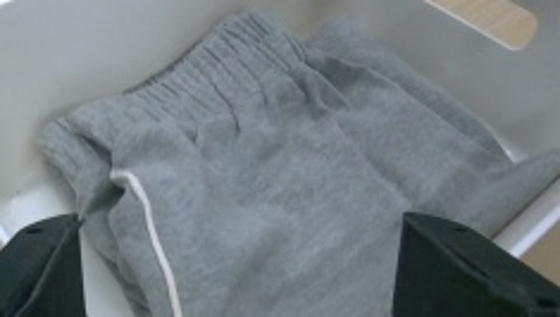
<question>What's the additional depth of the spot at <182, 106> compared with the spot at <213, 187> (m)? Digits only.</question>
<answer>0.052</answer>
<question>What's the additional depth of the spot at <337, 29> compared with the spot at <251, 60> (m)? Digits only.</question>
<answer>0.046</answer>
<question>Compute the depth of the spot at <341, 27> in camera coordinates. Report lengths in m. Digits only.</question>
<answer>0.330</answer>
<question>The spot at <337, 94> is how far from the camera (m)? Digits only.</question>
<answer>0.300</answer>
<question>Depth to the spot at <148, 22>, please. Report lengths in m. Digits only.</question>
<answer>0.269</answer>
